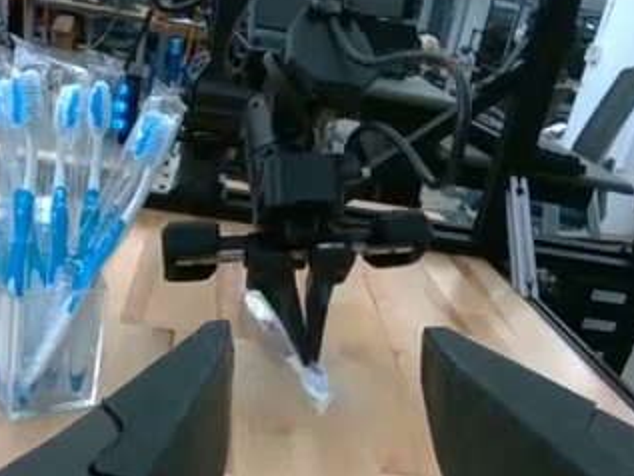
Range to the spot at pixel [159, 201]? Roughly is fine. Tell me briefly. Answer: The spot at pixel [159, 201] sits about 66 cm away.
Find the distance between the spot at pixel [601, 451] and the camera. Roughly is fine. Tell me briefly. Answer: Maybe 7 cm.
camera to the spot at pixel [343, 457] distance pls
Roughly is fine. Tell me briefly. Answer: 33 cm, roughly.
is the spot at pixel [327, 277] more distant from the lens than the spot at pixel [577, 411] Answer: yes
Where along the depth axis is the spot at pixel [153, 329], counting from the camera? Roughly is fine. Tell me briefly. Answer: It's roughly 40 cm from the lens.
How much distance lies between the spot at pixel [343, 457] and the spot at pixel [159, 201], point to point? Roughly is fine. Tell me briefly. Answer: It comes to 41 cm.
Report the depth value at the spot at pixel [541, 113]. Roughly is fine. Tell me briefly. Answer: About 72 cm.
